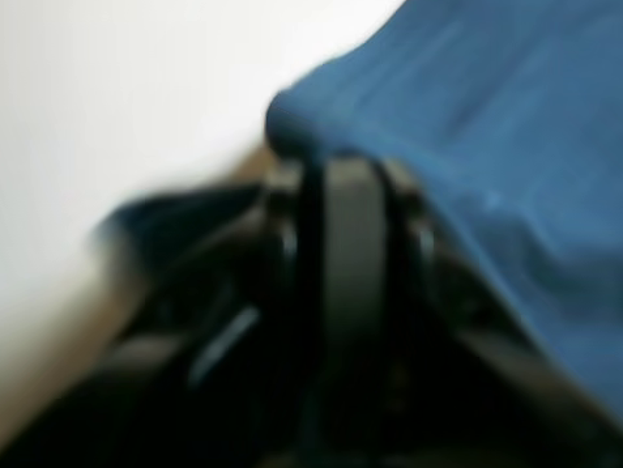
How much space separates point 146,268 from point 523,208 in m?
0.13

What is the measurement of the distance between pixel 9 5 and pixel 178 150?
7.6 cm

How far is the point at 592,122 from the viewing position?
10.97 inches

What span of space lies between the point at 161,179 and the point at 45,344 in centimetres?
6.4

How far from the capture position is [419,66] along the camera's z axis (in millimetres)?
264

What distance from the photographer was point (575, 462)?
62mm

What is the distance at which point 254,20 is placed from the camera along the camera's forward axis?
0.27 m

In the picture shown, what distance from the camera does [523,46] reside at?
0.914ft

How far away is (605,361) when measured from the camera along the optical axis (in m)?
0.25

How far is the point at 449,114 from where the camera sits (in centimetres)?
26.0

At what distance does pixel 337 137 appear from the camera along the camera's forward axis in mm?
248

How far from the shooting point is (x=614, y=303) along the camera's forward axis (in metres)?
0.26

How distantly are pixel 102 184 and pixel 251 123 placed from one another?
5.5cm

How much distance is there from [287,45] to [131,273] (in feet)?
0.34

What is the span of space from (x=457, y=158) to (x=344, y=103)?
4.5 centimetres

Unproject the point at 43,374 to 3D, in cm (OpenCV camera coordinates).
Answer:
(-8.0, 4.2, 21.2)

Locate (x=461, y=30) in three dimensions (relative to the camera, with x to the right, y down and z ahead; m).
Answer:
(0.058, -0.078, 0.273)

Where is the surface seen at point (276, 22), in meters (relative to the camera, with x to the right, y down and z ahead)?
(-0.013, -0.078, 0.266)
